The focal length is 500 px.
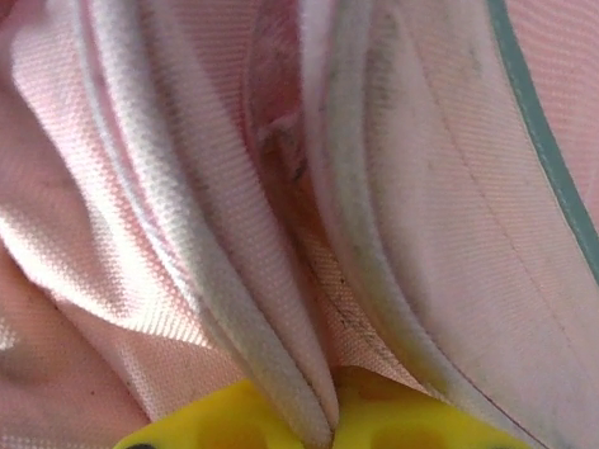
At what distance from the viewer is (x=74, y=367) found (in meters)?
0.09

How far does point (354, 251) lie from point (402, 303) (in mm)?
12

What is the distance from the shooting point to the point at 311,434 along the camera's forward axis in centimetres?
6.7

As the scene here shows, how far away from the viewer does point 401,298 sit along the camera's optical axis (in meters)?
0.07

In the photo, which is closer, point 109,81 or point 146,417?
point 109,81

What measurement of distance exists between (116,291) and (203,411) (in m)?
0.02

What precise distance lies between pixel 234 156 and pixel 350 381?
0.04 meters

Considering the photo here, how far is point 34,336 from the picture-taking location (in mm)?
83

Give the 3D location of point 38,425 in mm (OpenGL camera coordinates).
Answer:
(-43, -33, -84)

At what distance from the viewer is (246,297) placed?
66 millimetres

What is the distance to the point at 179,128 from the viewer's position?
0.202 ft

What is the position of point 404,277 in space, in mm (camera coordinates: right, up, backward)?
(16, -8, -75)

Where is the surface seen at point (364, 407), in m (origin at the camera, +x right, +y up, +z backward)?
(0.010, -0.027, -0.074)

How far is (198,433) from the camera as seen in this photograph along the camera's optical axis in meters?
0.07

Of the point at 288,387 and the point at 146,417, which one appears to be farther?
the point at 146,417

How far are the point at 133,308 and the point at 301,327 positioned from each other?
0.03m

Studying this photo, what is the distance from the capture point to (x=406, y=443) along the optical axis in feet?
0.23

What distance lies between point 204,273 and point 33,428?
0.152 ft

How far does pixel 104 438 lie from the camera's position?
0.09m
